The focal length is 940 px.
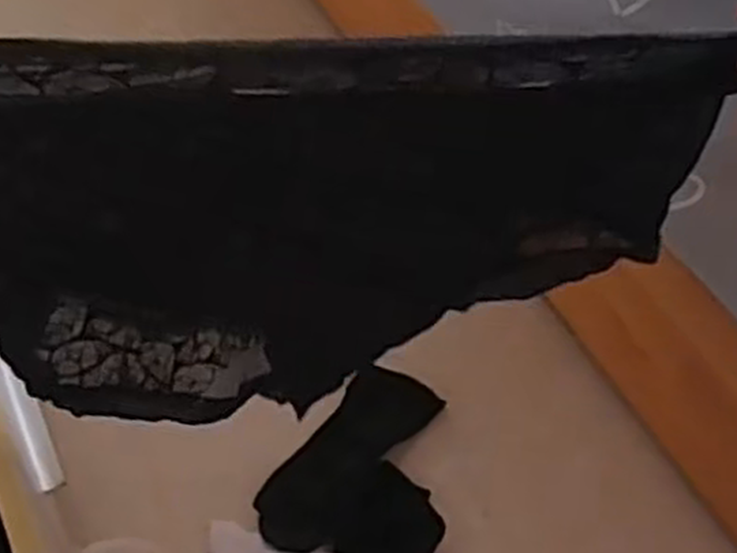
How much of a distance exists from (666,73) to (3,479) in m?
0.396

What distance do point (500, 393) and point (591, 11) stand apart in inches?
14.42

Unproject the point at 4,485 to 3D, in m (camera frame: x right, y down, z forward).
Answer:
(-0.200, 0.115, 0.507)

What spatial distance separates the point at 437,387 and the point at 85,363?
0.425 metres

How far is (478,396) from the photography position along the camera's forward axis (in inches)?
34.20

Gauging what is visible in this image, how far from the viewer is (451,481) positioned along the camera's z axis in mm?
827

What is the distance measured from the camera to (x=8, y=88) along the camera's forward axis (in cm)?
37.8

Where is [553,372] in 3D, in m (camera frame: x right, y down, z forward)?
(0.169, 0.088, 0.887)

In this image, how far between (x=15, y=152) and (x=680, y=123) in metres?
0.293

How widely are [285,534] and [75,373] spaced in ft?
1.104

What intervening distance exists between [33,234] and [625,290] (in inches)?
22.38

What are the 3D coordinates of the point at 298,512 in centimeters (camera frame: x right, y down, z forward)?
(-6.0, 19.8, 79.3)

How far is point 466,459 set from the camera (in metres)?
0.839

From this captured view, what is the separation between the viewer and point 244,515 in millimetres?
796

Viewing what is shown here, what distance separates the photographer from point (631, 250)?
1.563 feet

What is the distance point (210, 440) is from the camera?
81.5cm

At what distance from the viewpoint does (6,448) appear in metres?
0.513

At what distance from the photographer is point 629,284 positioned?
2.761 feet
